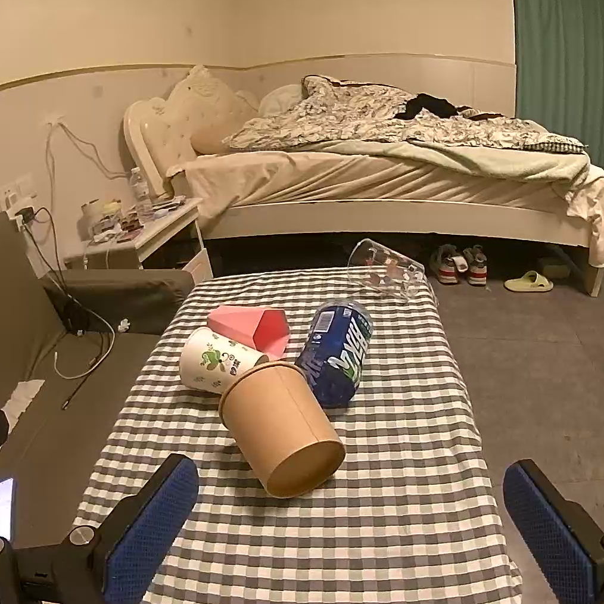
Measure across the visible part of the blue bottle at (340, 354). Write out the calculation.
Real size ≈ 6.1 cm
Edges: (305, 344), (364, 361)
Size in the image = √((364 - 305)² + (361 - 344)²) = 61 px
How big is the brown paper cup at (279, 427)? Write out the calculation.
Real size ≈ 11.5 cm
Edges: (247, 370), (313, 487)
Size in the image = √((313 - 247)² + (487 - 370)²) = 134 px
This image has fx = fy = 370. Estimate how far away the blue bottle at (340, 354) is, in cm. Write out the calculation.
Depth = focal length · real size / size in the image = 370 · 6.1 / 61 = 37.0 cm
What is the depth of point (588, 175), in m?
1.15
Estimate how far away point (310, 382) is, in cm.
34.4
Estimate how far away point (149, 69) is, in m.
1.21
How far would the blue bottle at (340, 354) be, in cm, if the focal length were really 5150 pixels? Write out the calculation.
Depth = focal length · real size / size in the image = 5150 · 6.1 / 61 = 515.0 cm
